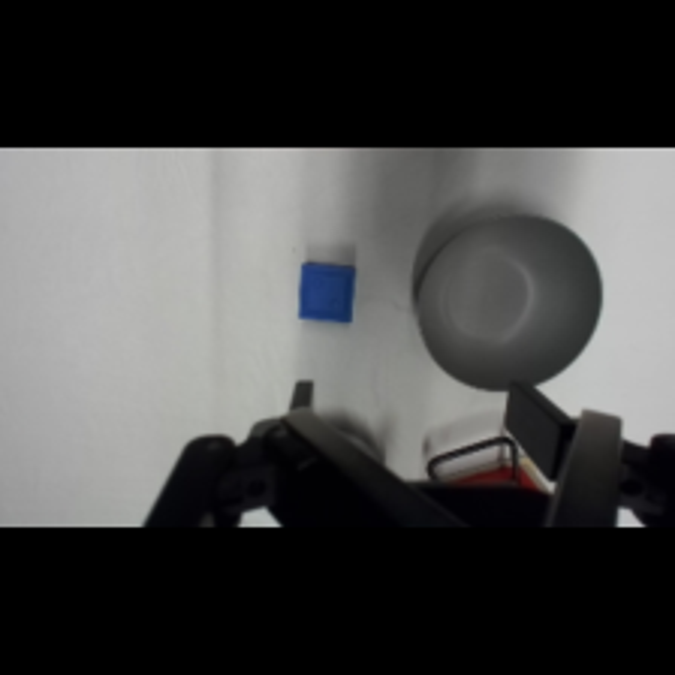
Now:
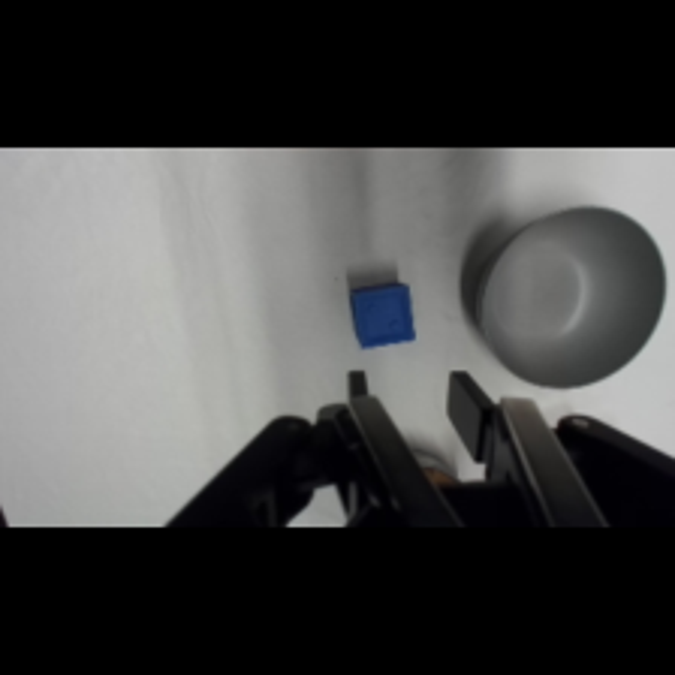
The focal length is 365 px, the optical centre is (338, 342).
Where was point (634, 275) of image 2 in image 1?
[575, 292]
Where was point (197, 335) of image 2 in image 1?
[155, 284]
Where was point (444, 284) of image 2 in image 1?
[396, 273]
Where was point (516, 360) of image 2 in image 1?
[453, 357]
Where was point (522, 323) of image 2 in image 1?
[466, 323]
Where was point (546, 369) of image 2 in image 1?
[480, 370]
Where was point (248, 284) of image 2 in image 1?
[209, 243]
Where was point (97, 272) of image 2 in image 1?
[68, 208]
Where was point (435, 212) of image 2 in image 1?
[396, 201]
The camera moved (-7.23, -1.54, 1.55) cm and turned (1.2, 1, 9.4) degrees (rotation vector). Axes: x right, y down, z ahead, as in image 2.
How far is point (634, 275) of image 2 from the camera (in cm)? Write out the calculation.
In image 1: (575, 292)
Lens distortion: small
Corrected for the turn = (575, 292) rotated by (-1.2, -1, -9.4) degrees = (555, 263)
Shift in x = 555 - 634 = -79 px
Pixels from centre = 555 - 338 = 217 px
Depth = (focal length * move right - pixels from centre * move ahead) / shift = (365 * (-7.23) - 217 * 1.55) / (-79) = (-2638.95 - 336.35) / (-79) = -2975.3 / (-79) = 37.7 cm
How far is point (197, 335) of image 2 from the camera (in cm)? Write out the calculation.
In image 1: (155, 284)
Lens distortion: small
Corrected for the turn = (155, 284) rotated by (-1.2, -1, -9.4) degrees = (141, 323)
Shift in x = 141 - 197 = -56 px
Pixels from centre = 141 - 338 = -197 px
Depth = (focal length * move right - pixels from centre * move ahead) / shift = (365 * (-7.23) - (-197) * 1.55) / (-56) = (-2638.95 - (-305.35)) / (-56) = -2333.6 / (-56) = 41.7 cm
